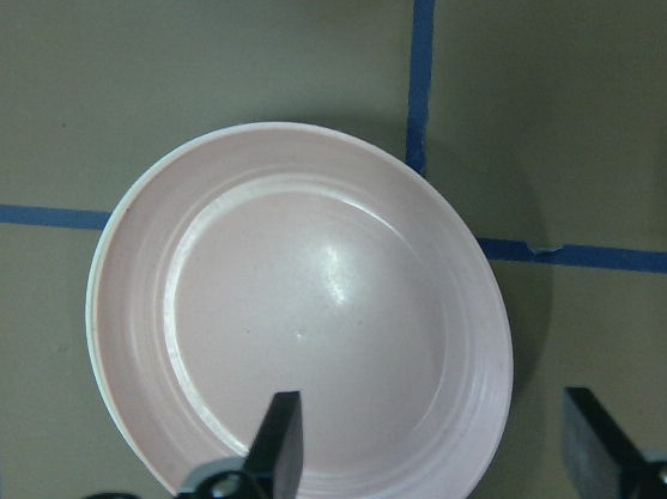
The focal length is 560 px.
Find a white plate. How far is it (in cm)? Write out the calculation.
Position in the image: (278, 259)
Opposite edges: (86, 311), (504, 311)
Size in pixels = 504 − 86 = 418 px
Actual size ≈ 20.2 cm
Distance = focal length × actual size ÷ size in pixels = 560 × 20.2 ÷ 418 = 27.1 cm
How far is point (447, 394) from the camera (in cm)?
26.9
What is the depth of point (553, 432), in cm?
28.3
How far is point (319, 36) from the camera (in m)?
0.266
